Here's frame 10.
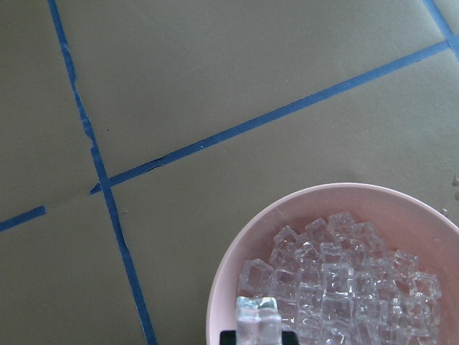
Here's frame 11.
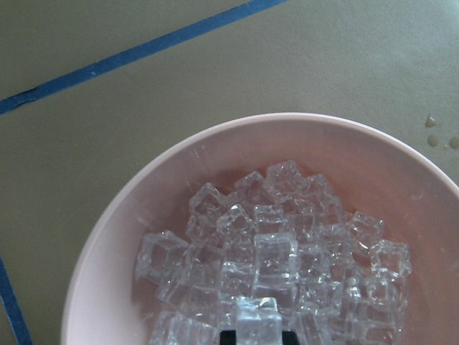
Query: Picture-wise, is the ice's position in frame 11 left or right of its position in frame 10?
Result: Left
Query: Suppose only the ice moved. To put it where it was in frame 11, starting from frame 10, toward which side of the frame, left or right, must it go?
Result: Left
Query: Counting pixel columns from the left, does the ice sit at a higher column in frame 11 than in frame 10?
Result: No
